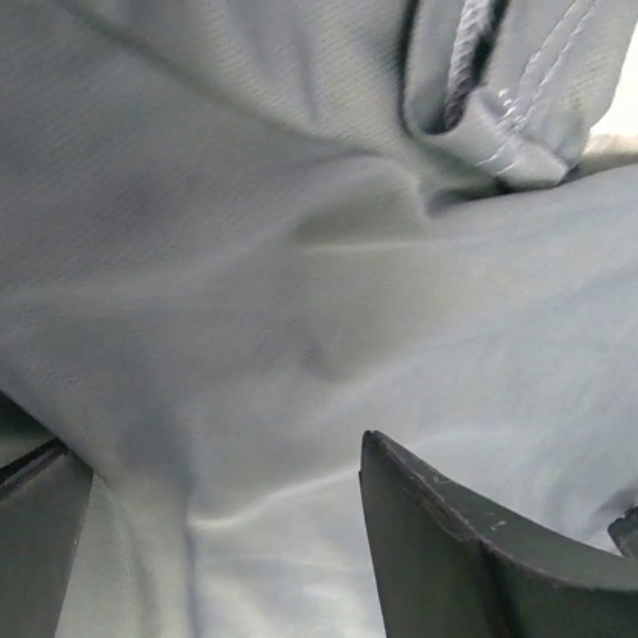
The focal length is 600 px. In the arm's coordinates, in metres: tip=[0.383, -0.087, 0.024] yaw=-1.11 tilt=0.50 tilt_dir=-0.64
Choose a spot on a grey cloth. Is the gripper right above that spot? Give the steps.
Grey cloth: at (220, 306)
Where the gripper would land: (202, 407)
Offset right in the image ≈ 0.006 m
Offset up in the image ≈ 0.030 m
Image right, in the arm's axes = (cos(yaw), sin(yaw)) = (cos(-1.11), sin(-1.11)) = (0.445, -0.896)
Image up, in the arm's axes = (-sin(yaw), cos(yaw)) = (0.896, 0.445)
Move = offset right × image right + offset up × image up = 0.006 × (0.445, -0.896) + 0.030 × (0.896, 0.445) = (0.030, 0.008) m
Goal = tip + move = (0.383, -0.087) + (0.030, 0.008) = (0.413, -0.079) m
Distance to move = √(0.030² + 0.008²) = 0.031 m
Lined up (within 0.02 m)? 0.031 ≥ 0.02, so no
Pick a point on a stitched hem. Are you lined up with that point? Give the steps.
Stitched hem: at (493, 107)
Where the gripper would land: (202, 407)
Offset right in the image ≈ 0.074 m
Offset up in the image ≈ 0.069 m
Image right, in the arm's axes = (cos(yaw), sin(yaw)) = (cos(-1.11), sin(-1.11)) = (0.445, -0.896)
Image up, in the arm's axes = (-sin(yaw), cos(yaw)) = (0.896, 0.445)
Move = offset right × image right + offset up × image up = 0.074 × (0.445, -0.896) + 0.069 × (0.896, 0.445) = (0.095, -0.036) m
Goal = tip + move = (0.383, -0.087) + (0.095, -0.036) = (0.478, -0.123) m
Distance to move = √(0.095² + (-0.036)²) = 0.102 m
Lined up (within 0.02 m)? 0.102 ≥ 0.02, so no
